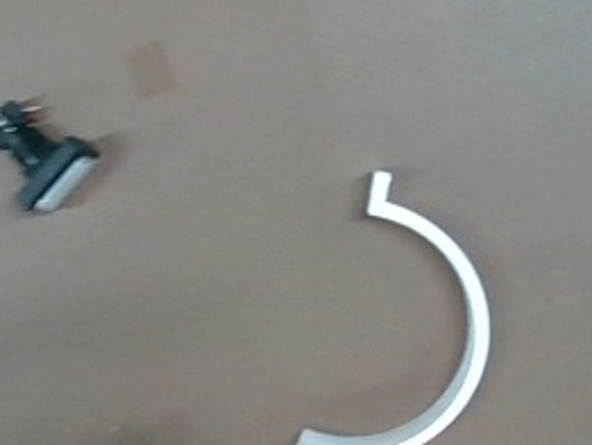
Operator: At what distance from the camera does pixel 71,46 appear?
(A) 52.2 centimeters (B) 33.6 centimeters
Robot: (A) 52.2 centimeters
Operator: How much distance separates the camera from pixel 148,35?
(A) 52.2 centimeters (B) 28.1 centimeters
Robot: (A) 52.2 centimeters
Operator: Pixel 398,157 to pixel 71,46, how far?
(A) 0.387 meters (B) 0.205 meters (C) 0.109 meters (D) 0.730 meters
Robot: (B) 0.205 meters
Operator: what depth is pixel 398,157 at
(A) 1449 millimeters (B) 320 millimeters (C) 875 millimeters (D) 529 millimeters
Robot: (D) 529 millimeters
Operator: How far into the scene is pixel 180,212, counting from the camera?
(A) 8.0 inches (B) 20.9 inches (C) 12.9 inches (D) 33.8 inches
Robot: (B) 20.9 inches
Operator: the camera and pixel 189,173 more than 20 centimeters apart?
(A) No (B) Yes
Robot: (B) Yes
